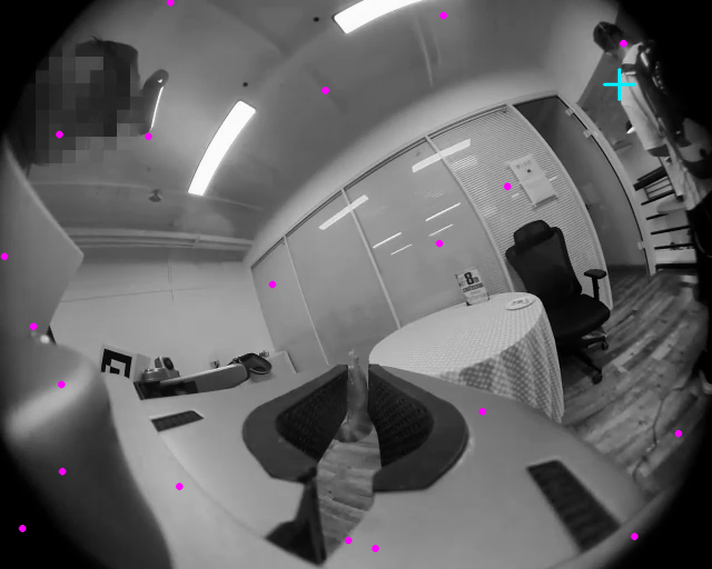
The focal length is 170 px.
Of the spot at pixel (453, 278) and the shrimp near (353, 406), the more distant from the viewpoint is the spot at pixel (453, 278).
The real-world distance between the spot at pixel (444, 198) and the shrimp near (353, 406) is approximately 172 cm.
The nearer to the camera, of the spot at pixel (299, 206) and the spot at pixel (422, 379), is the spot at pixel (422, 379).
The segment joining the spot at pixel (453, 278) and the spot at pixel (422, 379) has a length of 154 cm.
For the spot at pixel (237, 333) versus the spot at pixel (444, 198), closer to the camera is the spot at pixel (444, 198).
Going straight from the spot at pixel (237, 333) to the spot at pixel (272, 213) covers 195 cm.
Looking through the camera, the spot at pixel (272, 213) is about 236 cm away.
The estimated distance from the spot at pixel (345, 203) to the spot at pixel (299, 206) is 73 cm.
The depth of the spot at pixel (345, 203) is 179 cm.
